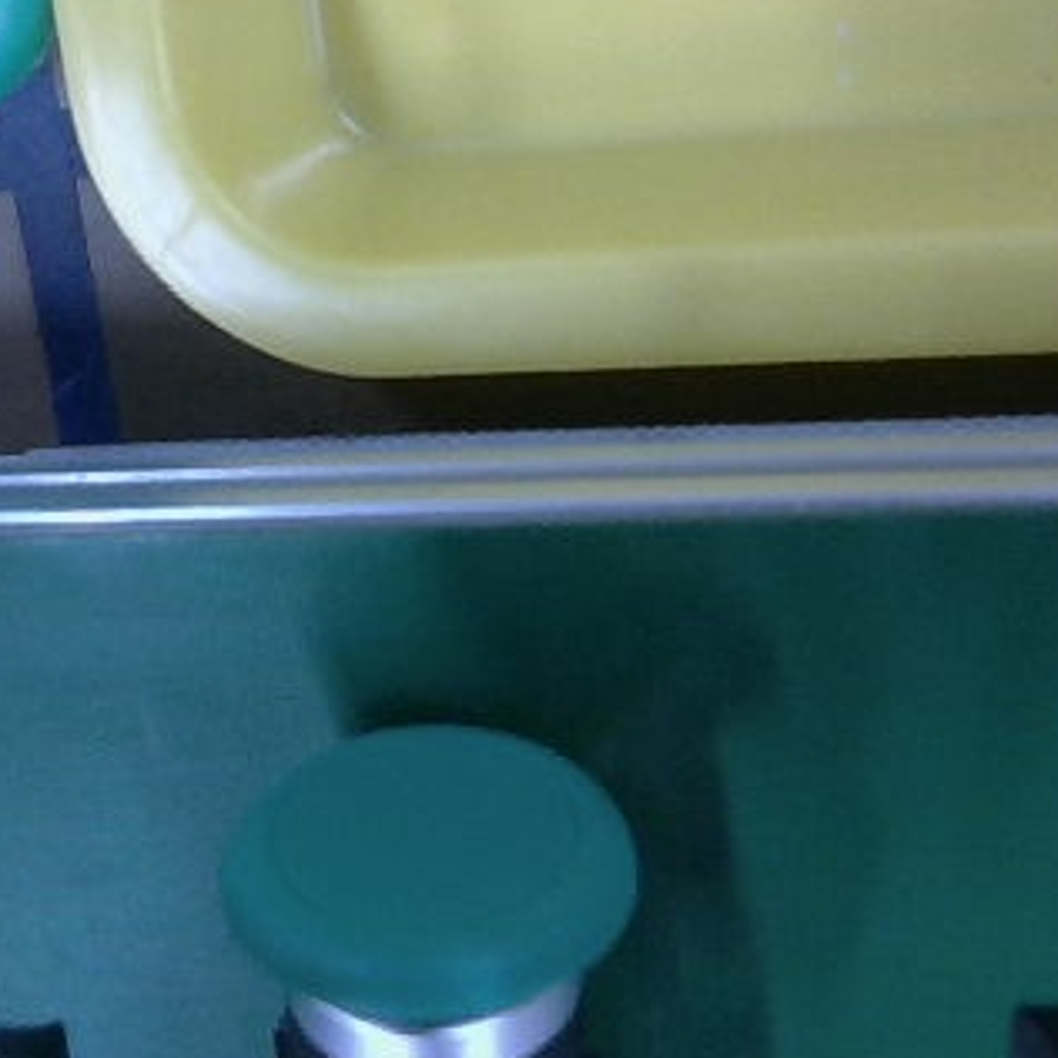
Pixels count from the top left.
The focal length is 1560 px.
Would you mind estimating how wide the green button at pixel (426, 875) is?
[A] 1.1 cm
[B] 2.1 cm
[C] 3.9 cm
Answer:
C
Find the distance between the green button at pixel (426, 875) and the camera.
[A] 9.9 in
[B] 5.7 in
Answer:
B
